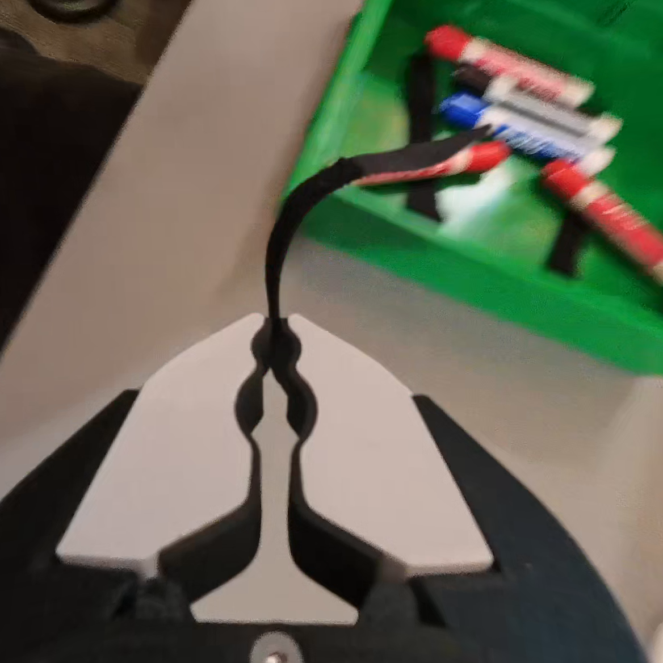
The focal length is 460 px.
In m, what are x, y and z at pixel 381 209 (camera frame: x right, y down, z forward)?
(0.022, -0.059, 0.230)

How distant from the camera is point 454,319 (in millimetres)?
336

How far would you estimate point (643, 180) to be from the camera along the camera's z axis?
381 mm

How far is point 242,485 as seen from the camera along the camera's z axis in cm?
7.4

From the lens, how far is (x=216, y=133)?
1.047 feet

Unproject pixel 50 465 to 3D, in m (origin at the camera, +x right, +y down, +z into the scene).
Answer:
(-0.049, 0.023, 0.073)

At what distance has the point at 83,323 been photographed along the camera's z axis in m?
0.281

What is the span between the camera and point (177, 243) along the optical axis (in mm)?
302

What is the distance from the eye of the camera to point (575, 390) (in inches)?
13.62

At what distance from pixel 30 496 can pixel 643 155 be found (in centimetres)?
45.3

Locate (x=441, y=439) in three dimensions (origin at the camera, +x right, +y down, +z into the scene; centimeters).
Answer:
(2.0, 2.1, 8.9)

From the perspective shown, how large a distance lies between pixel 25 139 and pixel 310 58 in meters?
0.239

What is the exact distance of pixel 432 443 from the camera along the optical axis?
0.087 m

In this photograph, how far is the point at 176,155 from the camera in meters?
0.311
